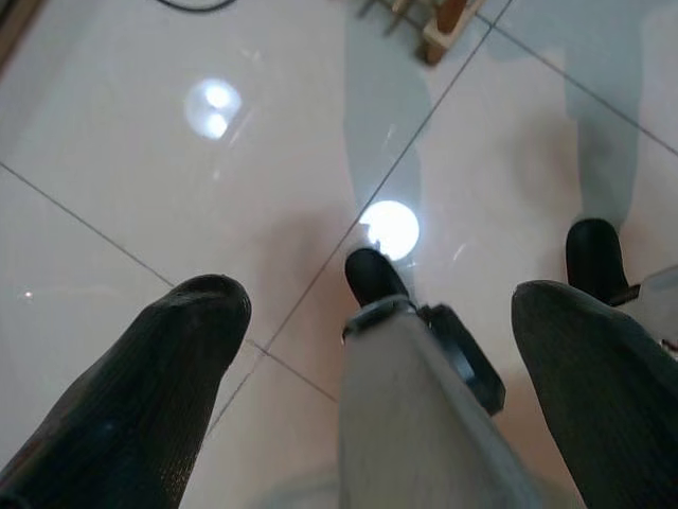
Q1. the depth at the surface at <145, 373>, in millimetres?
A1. 64

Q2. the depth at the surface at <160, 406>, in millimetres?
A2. 64

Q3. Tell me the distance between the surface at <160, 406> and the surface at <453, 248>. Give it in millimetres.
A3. 611

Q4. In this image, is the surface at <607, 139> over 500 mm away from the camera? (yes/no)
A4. yes

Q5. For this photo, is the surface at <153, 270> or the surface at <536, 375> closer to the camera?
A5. surface at <536, 375>

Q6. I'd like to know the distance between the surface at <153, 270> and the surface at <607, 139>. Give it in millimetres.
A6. 696

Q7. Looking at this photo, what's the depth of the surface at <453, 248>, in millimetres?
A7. 644

